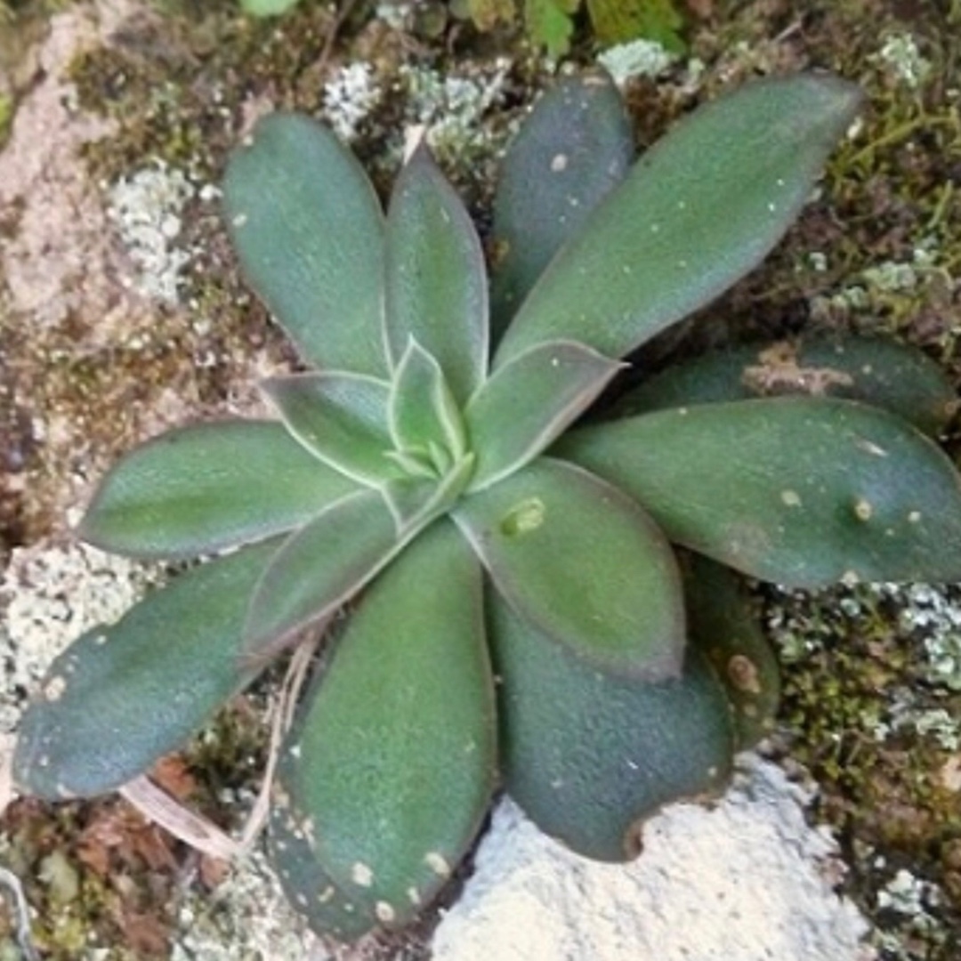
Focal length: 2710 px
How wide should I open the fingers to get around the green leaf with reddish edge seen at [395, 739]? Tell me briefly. Looks like 27 mm.
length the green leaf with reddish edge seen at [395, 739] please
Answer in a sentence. I'd say 58 mm.
